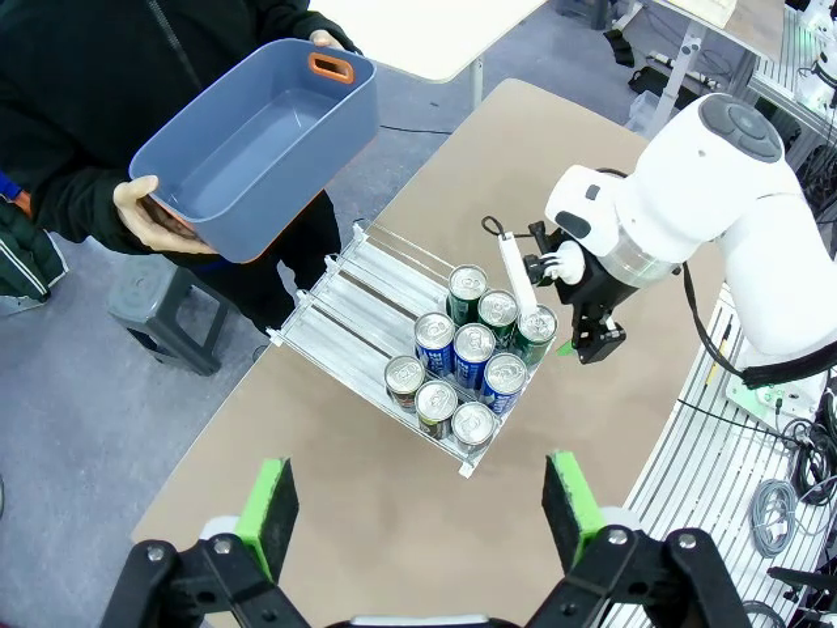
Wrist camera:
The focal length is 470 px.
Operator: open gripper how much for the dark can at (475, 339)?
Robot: 4.3cm
